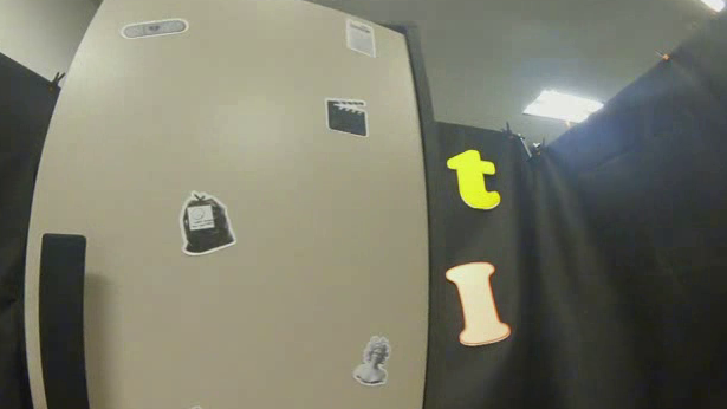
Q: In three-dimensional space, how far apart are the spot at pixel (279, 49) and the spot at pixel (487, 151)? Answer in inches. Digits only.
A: 50.1
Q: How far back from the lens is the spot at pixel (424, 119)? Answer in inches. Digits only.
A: 16.4
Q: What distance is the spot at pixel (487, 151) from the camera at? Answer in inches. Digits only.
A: 58.0
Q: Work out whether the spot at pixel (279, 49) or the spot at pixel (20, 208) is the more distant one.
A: spot at pixel (20, 208)
